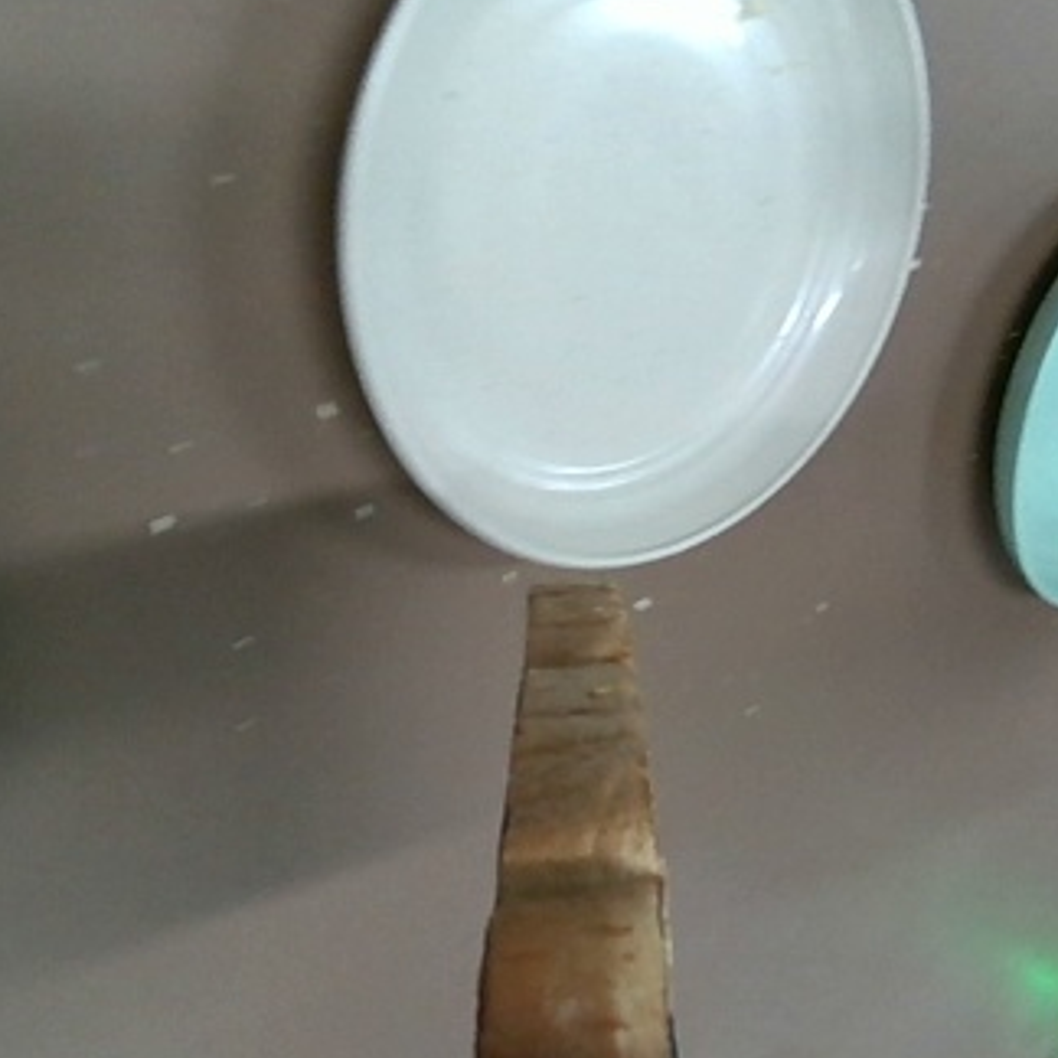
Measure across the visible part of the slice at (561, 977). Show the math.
Physical size: about 1.8 cm
Edges: (481, 977), (667, 977)
Apparent size = 667 - 481 = 186 px
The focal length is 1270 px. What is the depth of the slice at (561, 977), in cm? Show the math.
Distance from the camera = focal length * physical size / apparent size = 1270 * 1.8 / 186 = 12.3 cm
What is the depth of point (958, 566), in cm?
56.4
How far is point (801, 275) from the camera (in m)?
0.411
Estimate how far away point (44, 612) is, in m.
0.305
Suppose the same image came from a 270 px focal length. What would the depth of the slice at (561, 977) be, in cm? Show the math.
Distance from the camera = focal length * physical size / apparent size = 270 * 1.8 / 186 = 2.6 cm
